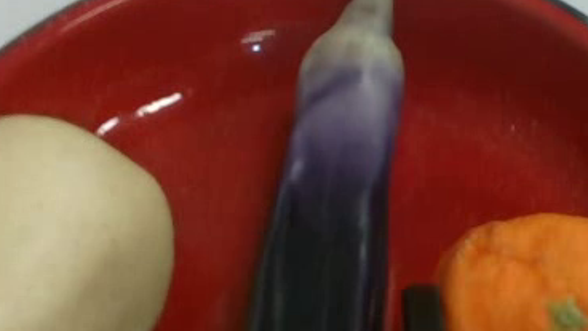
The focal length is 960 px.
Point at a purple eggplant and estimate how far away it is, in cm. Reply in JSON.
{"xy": [333, 211], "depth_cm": 24.0}
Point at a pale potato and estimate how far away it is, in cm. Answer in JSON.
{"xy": [13, 290], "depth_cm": 21.2}
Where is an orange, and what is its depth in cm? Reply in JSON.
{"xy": [556, 323], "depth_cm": 16.9}
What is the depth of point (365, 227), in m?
0.24
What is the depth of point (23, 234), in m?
0.22
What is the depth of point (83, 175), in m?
0.23
